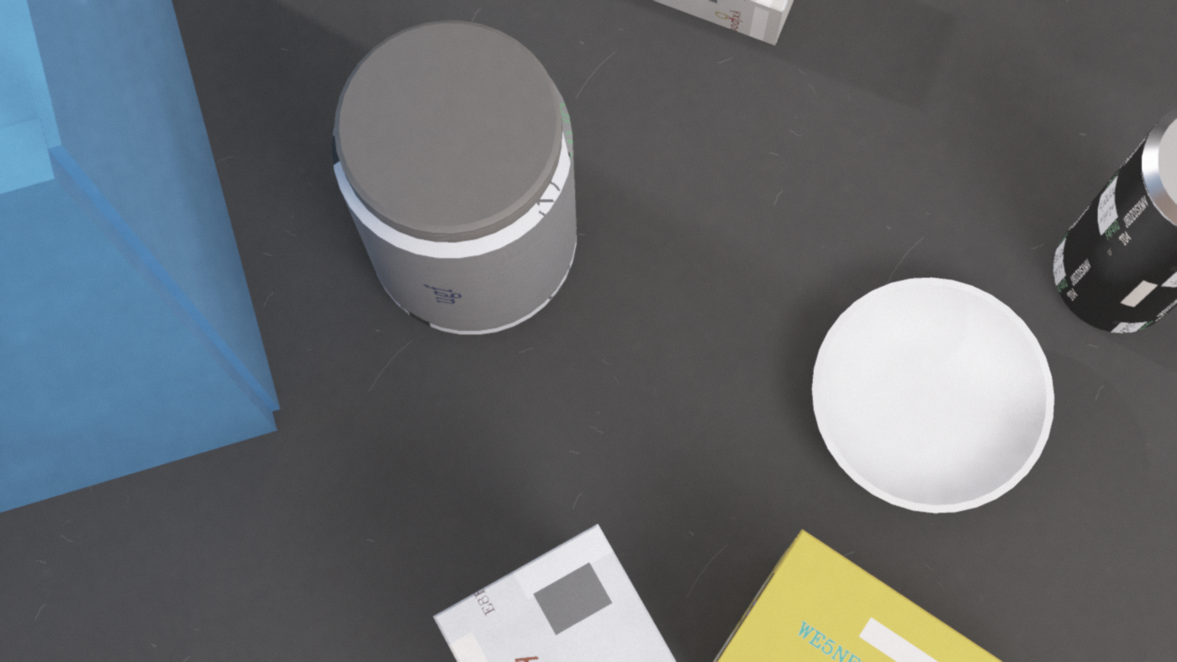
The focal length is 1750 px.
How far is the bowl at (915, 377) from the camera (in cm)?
69.9
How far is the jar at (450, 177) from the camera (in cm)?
63.3
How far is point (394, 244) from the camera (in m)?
0.627
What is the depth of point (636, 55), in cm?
76.8
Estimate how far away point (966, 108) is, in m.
0.761
